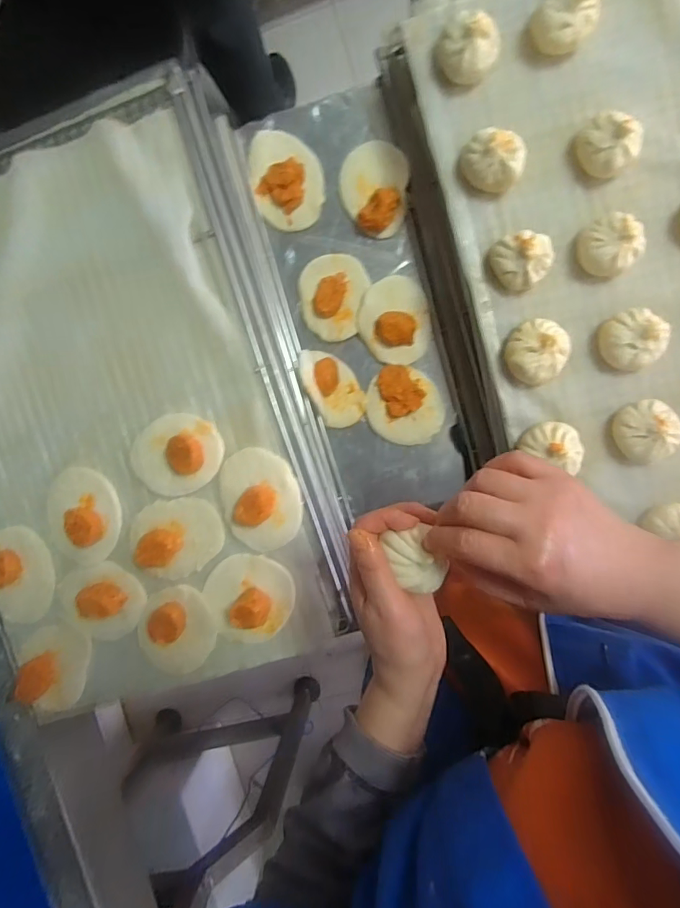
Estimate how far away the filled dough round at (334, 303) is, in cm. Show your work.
Edges: (334, 253), (334, 342)
Real size: about 10.8 cm
Size in pixels = 342 - 253 = 89 px
Focal length: about 490 px
Distance = focal length * real size / size in pixels = 490 * 10.8 / 89 = 59.5 cm
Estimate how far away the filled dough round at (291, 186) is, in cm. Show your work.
Edges: (284, 131), (284, 232)
Real size: about 12.0 cm
Size in pixels = 232 - 131 = 101 px
Distance = focal length * real size / size in pixels = 490 * 12.0 / 101 = 58.2 cm
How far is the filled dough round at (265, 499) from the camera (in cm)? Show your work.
Edges: (260, 447), (260, 553)
Real size: about 11.0 cm
Size in pixels = 553 - 447 = 106 px
Distance = focal length * real size / size in pixels = 490 * 11.0 / 106 = 50.8 cm
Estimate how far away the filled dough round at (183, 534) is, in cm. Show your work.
Edges: (130, 538), (225, 538)
Real size: about 10.2 cm
Size in pixels = 225 - 130 = 95 px
Distance = focal length * real size / size in pixels = 490 * 10.2 / 95 = 52.6 cm
